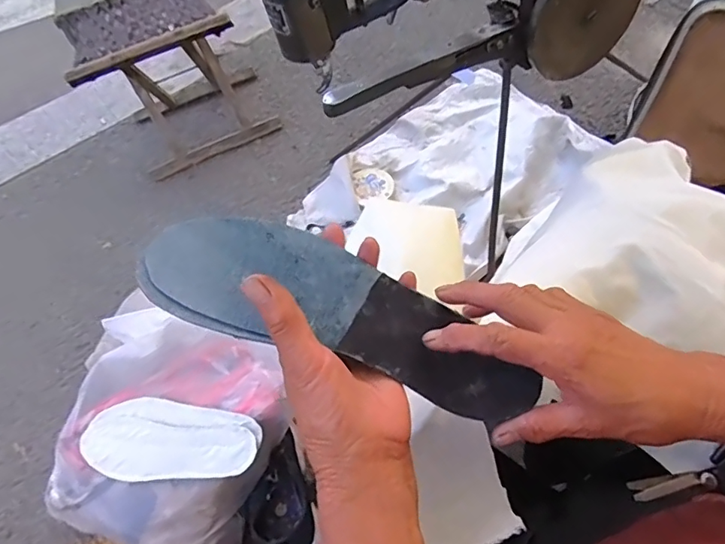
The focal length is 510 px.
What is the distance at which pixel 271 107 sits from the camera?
133.9 centimetres

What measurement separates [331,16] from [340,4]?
16 mm

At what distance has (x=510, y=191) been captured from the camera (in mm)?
1024

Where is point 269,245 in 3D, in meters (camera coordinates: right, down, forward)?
(-0.061, -0.018, 0.346)

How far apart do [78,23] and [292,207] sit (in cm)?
59.3

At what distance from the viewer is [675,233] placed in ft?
1.479

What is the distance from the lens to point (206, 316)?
0.308 metres

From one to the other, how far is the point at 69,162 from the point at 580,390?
141.4 cm

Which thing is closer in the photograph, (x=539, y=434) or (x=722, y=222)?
(x=539, y=434)

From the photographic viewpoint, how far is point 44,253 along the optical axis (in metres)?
1.170

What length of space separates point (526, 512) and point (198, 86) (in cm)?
136.6

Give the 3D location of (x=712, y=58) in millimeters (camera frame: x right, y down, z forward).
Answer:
(552, -336, 757)

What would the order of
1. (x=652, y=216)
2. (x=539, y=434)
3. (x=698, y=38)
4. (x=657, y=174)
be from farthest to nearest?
(x=698, y=38) → (x=657, y=174) → (x=652, y=216) → (x=539, y=434)

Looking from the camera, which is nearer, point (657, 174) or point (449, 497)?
point (449, 497)

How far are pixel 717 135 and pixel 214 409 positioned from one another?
96.5 cm

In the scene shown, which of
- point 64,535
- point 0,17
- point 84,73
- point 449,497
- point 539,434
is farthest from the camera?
point 0,17

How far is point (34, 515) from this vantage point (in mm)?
890

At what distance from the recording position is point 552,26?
64.2cm

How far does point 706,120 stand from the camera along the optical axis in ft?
2.752

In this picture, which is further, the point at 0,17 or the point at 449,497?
the point at 0,17

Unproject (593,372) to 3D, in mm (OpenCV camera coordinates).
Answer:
(135, 58, 286)

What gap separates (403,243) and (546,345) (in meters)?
0.249

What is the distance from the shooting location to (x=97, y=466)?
0.777m
